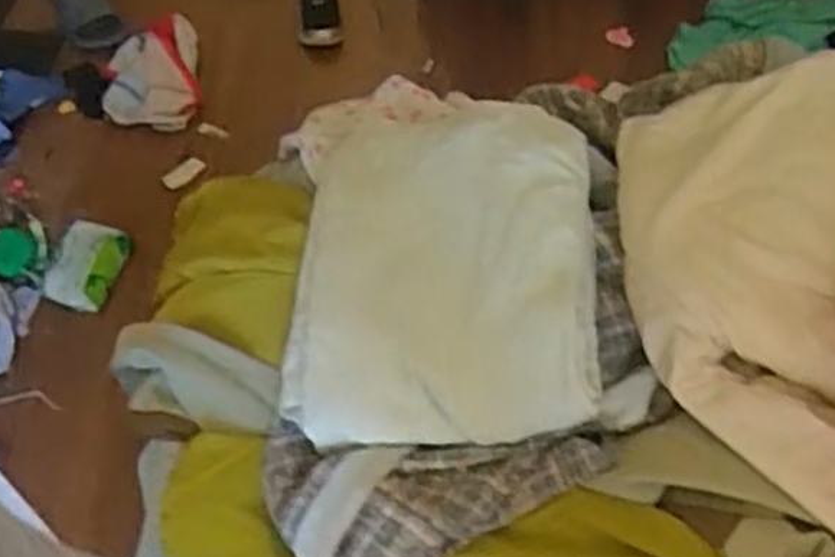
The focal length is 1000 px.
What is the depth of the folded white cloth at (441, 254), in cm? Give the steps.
Edge pixels: (466, 103), (466, 444)
Actual span ~ 31.4 cm
Apparent span = 444 - 103 = 341 px
Distance = focal length * actual span / apparent span = 1000 * 31.4 / 341 = 92.1 cm
